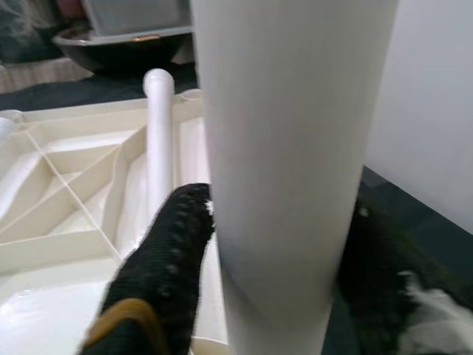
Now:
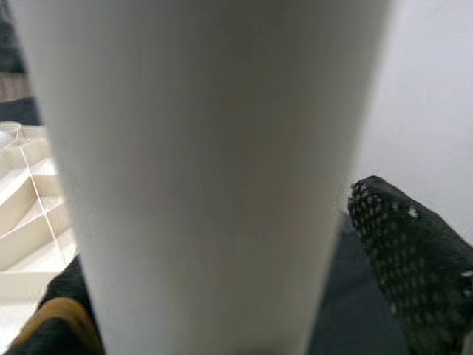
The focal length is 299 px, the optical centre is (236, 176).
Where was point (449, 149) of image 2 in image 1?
out of view
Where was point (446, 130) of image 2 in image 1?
out of view
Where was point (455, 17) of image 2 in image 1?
out of view
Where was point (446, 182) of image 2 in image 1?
out of view
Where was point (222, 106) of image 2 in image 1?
out of view
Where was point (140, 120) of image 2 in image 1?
out of view
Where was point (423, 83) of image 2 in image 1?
out of view
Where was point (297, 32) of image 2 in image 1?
out of view
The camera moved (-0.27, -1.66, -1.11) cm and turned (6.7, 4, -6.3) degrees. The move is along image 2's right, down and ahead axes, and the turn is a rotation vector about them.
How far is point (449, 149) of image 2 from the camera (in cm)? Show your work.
In image 1: out of view, so can't triangulate
Estimated depth ≈ 34.7 cm
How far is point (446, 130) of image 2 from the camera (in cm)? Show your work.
In image 1: out of view, so can't triangulate
Estimated depth ≈ 34.6 cm
